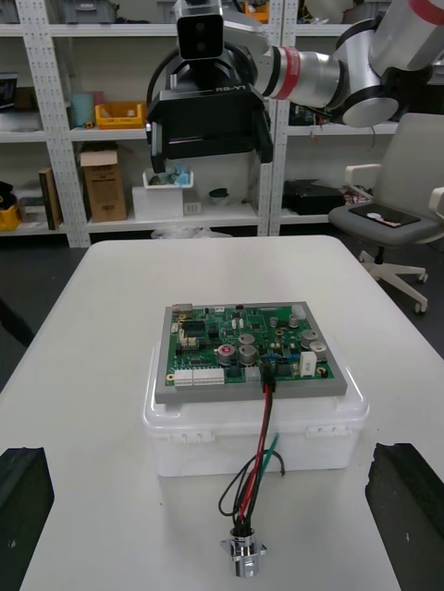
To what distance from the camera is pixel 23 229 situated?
8.351 ft

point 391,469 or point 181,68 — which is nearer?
point 391,469

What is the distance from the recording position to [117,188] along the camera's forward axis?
8.132 feet

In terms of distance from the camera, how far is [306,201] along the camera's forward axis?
2676mm

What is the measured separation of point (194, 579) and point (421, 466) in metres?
0.36

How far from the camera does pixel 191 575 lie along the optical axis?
13.89 inches

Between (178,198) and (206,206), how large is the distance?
37.3 cm

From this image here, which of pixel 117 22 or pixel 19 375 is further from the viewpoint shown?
pixel 117 22

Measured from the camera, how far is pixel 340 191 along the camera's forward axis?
9.181ft

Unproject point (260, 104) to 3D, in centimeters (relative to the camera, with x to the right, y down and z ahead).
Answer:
(4.0, -18.2, 34.6)

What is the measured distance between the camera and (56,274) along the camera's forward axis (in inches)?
90.14

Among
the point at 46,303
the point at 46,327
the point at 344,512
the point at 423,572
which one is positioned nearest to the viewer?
the point at 423,572

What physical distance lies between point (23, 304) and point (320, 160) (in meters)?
2.33

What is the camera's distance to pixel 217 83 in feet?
1.15

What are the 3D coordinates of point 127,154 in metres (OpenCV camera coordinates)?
(-0.655, -0.999, 2.580)

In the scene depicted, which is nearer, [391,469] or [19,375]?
[391,469]

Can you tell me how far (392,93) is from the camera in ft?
1.52

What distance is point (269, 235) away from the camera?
2720 mm

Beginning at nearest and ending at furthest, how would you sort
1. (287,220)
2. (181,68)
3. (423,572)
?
(423,572), (181,68), (287,220)

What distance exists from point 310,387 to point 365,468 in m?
0.18

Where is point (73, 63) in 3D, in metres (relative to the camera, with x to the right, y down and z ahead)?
(-0.952, -1.518, 2.350)

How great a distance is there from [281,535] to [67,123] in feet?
8.15

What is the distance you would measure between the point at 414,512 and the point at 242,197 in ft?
9.71
